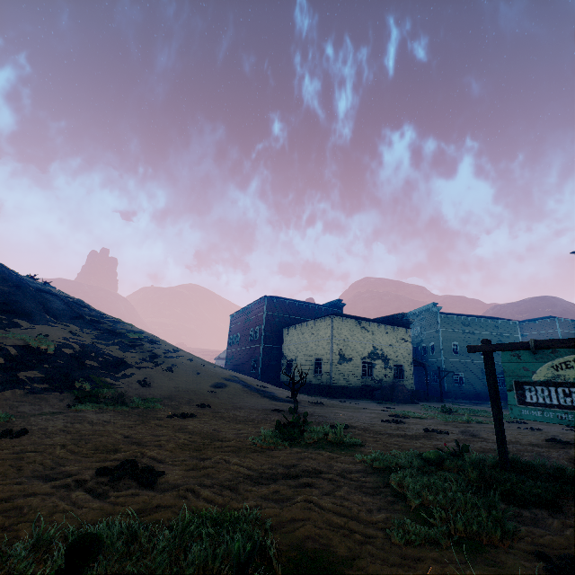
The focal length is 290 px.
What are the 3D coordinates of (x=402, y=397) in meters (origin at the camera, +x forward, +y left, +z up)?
(23.31, -9.29, -8.92)

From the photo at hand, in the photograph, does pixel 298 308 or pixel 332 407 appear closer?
pixel 332 407

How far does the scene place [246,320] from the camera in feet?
137

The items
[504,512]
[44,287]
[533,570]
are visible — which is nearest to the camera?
[533,570]

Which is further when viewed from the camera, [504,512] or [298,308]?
[298,308]

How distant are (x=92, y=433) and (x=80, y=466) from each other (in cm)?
231

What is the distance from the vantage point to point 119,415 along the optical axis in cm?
836

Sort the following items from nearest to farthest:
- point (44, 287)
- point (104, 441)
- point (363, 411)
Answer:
1. point (104, 441)
2. point (363, 411)
3. point (44, 287)

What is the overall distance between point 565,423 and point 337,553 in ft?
14.2

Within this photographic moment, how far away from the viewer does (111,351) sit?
16.2m

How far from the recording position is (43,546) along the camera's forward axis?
2.08 m

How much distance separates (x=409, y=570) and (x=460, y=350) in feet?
143

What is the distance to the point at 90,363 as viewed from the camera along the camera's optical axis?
13.2 metres

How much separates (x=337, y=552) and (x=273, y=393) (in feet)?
50.1

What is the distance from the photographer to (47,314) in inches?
672

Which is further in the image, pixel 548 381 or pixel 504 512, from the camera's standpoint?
pixel 548 381

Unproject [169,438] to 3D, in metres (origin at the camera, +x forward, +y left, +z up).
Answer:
(5.93, 2.44, -3.12)

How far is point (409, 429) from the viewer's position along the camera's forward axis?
9398mm

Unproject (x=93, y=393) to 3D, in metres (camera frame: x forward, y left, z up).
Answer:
(10.05, 6.77, -3.72)

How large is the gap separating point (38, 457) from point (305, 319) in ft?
114

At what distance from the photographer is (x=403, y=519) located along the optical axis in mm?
2924

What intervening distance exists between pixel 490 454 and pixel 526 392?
6.34ft

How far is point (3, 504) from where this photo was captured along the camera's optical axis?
2.79 metres
